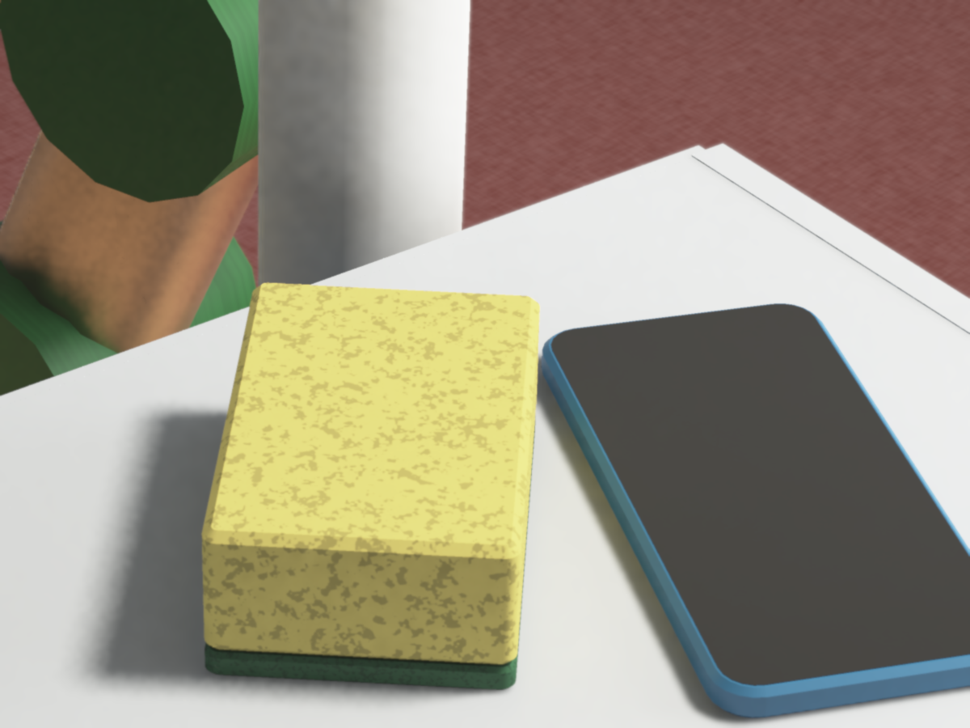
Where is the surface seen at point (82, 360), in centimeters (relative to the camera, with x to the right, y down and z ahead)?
(-13.7, -0.1, 118.2)

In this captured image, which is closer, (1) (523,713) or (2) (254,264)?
(1) (523,713)

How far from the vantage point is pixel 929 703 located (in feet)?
2.366

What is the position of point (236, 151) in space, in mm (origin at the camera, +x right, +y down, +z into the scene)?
(-77, -66, 1077)

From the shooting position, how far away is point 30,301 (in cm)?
118.1

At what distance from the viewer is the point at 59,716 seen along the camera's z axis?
71.1cm

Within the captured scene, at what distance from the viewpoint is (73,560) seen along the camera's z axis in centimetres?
75.6

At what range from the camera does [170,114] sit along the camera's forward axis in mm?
1084

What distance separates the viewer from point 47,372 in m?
1.172

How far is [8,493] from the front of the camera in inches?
30.57

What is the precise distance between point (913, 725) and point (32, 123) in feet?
8.736

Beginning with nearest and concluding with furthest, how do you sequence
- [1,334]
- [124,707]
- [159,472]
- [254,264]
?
[124,707] → [159,472] → [1,334] → [254,264]

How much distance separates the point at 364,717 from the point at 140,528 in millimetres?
83

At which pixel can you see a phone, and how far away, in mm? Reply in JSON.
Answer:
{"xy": [769, 507], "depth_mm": 765}

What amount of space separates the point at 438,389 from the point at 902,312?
15.1 centimetres

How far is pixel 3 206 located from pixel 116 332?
2021 mm

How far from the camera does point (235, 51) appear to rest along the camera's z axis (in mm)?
1058

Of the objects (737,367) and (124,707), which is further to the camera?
(737,367)
